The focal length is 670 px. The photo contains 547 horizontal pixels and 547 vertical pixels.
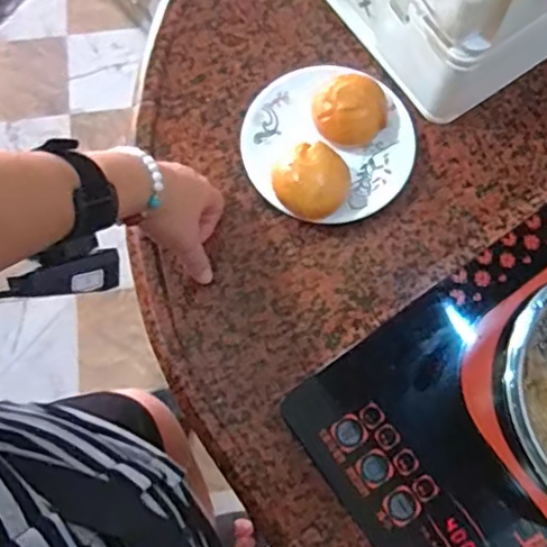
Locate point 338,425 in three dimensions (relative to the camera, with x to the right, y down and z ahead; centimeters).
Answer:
(5.3, 12.2, 54.3)

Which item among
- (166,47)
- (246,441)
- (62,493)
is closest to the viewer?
(62,493)

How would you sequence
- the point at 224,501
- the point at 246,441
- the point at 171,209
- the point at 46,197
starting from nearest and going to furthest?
the point at 46,197, the point at 171,209, the point at 246,441, the point at 224,501

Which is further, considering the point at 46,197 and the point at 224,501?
the point at 224,501

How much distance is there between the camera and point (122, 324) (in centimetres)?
137.0

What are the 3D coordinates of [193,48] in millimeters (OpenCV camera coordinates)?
(-78, -222, 665)

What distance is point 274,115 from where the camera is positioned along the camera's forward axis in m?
0.631

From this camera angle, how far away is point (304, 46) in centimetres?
66.5

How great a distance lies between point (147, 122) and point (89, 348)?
0.805 metres

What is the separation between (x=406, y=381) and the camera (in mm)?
550

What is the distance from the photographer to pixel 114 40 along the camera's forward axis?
60.53 inches

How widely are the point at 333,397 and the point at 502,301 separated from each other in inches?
6.62

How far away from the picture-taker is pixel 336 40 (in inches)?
26.13

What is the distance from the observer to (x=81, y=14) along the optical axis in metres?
1.574

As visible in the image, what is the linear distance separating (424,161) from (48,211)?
14.20 inches

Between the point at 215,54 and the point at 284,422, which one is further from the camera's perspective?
the point at 215,54

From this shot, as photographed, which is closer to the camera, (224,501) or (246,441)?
(246,441)

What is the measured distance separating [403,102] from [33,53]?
1163 millimetres

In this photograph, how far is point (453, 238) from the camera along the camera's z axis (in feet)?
2.006

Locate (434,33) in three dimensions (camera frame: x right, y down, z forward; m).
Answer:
(0.132, -0.198, 0.546)

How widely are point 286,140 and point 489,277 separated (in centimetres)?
22.3

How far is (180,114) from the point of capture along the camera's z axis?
0.645 m

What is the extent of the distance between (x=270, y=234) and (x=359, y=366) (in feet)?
0.478
